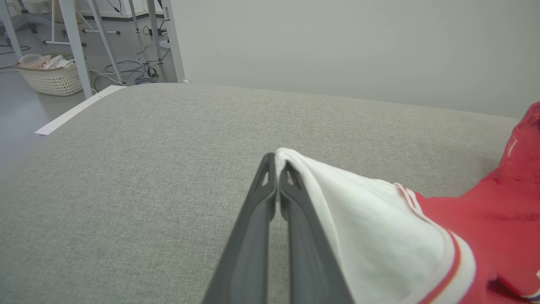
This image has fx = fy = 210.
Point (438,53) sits 54 cm from the camera.
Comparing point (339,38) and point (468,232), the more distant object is point (339,38).
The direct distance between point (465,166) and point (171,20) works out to 75 cm.
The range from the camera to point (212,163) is 24 cm.
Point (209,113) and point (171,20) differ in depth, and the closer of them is point (209,113).
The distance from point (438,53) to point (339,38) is 27 cm.
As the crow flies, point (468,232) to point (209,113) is 35 cm.
